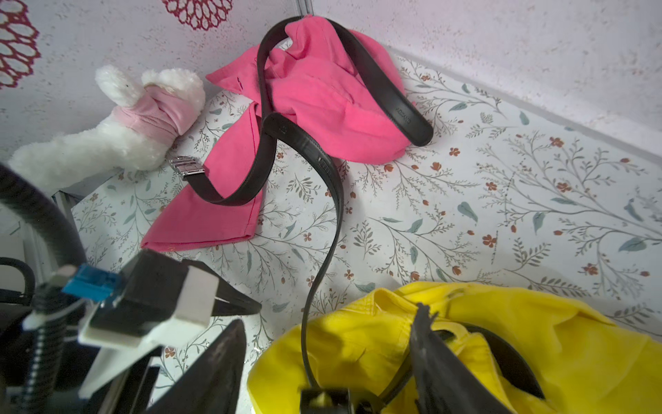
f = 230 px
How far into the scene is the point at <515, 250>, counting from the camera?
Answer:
approximately 30 cm
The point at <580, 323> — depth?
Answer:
approximately 23 cm
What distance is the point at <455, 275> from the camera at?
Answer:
approximately 30 cm
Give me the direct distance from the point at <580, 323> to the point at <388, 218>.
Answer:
approximately 22 cm
